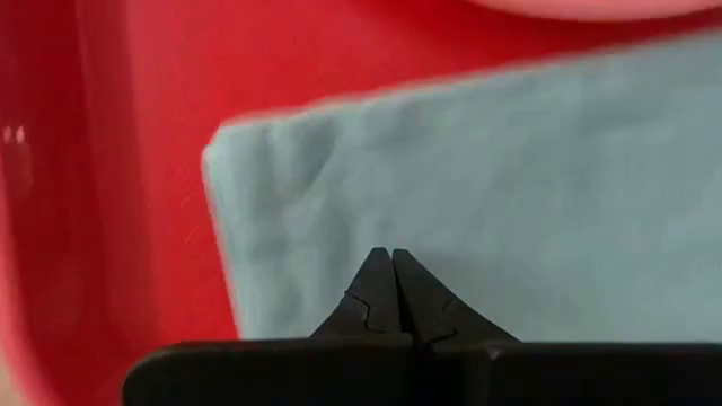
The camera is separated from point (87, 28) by 11.9 cm.
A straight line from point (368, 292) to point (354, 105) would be 6.9 cm long.
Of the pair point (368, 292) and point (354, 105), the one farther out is point (354, 105).
